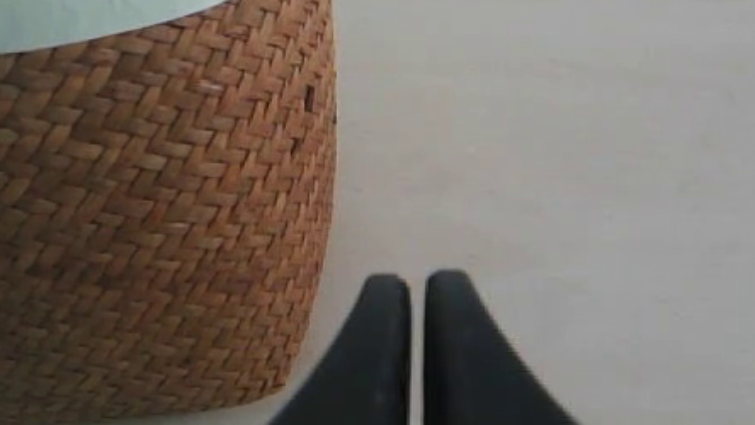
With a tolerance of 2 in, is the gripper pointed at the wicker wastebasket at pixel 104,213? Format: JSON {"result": false}
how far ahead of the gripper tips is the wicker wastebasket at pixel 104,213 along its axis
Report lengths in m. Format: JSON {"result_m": 0.104}
